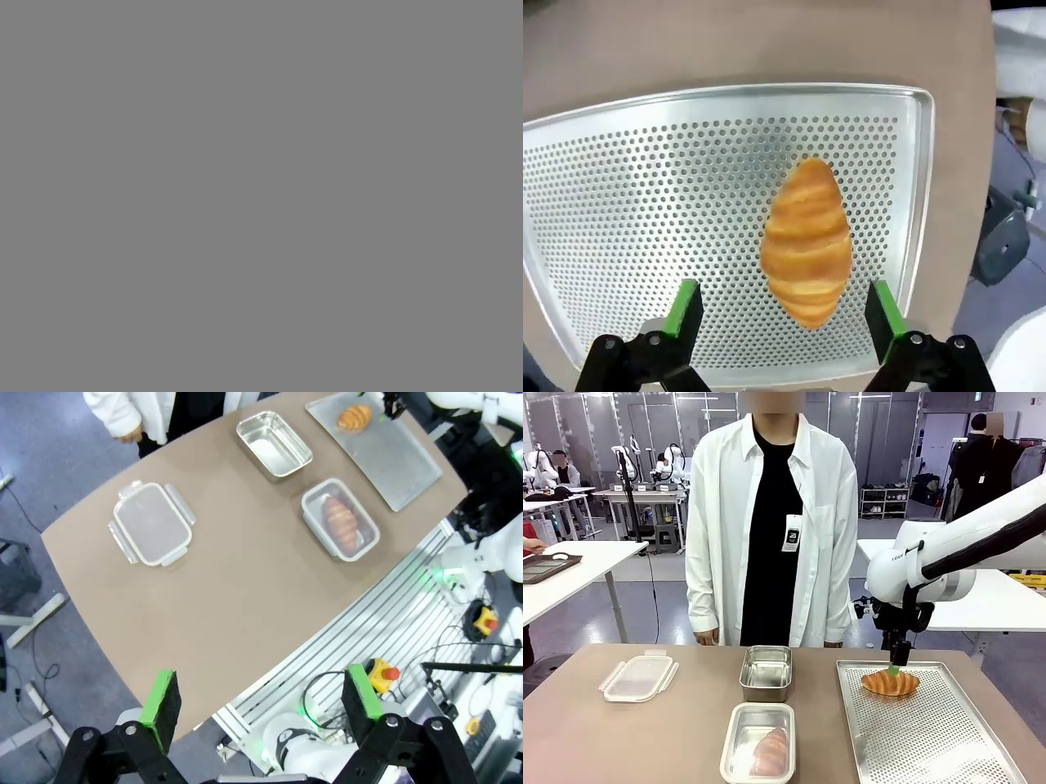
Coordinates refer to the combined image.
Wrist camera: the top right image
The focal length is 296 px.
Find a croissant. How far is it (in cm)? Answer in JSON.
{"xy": [805, 240], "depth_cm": 20.2}
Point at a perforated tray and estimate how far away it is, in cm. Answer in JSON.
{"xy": [630, 205], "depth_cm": 22.6}
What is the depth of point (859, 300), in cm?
27.4
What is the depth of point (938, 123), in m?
0.224
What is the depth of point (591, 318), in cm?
26.1
